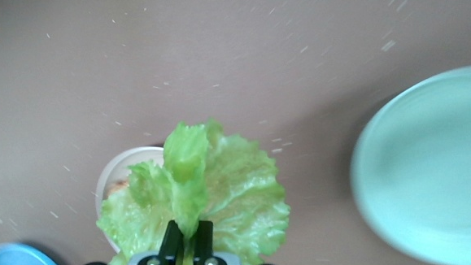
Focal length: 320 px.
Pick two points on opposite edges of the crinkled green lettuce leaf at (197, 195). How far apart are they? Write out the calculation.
True size ≈ 9.7 cm
Edges: (110, 196), (284, 195)
Apparent size = √((284 - 110)² + (196 - 195)²) = 174 px
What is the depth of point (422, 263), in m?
0.350
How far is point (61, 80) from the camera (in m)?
0.459
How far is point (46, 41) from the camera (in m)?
0.452
